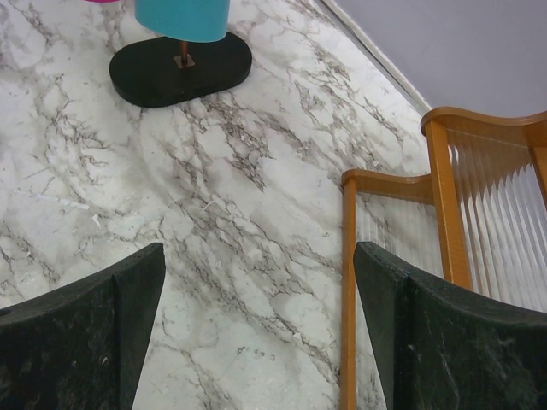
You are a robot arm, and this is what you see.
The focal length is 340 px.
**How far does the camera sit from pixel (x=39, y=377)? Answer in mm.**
I'd estimate 68 mm.

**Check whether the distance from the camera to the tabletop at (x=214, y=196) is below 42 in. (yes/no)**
Yes.

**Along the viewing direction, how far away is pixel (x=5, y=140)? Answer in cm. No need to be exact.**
It's about 43 cm away.

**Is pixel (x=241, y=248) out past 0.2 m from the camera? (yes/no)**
Yes.

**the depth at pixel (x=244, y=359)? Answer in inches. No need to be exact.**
Around 14 in.

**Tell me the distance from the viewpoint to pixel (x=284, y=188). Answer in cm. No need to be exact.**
The camera is 47 cm from pixel (x=284, y=188).

